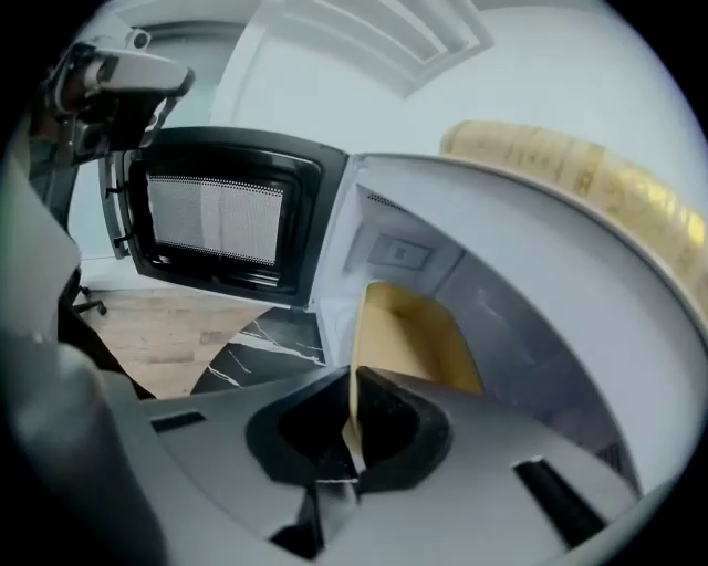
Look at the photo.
From where the picture was taken, the surface at (256, 243) is about 21.4 cm away.
From where the picture was taken, the surface at (251, 184) is about 16.1 cm away.
From where the picture was taken, the surface at (284, 303) is about 26.7 cm away.
From where the picture was taken, the surface at (409, 281) is about 31.7 cm away.
From where the picture was taken, the surface at (227, 150) is about 12.4 cm away.
From where the picture was taken, the surface at (302, 170) is about 15.5 cm away.
The direct distance between the surface at (256, 243) and the surface at (284, 303) works out to 10.7 cm.
The surface at (272, 163) appears at a camera distance of 14.5 cm.
